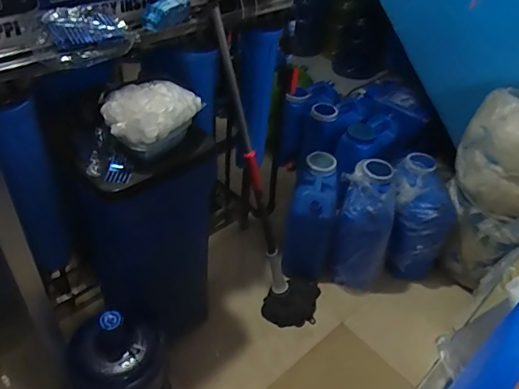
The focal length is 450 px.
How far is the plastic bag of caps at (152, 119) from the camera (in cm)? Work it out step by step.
Edges: (110, 91), (181, 140)
Physical size ≈ 19.9 cm
Size in the image = √((181 - 110)² + (140 - 91)²) = 86 px
Depth = focal length × physical size / size in the image = 450 × 19.9 / 86 = 104.1 cm
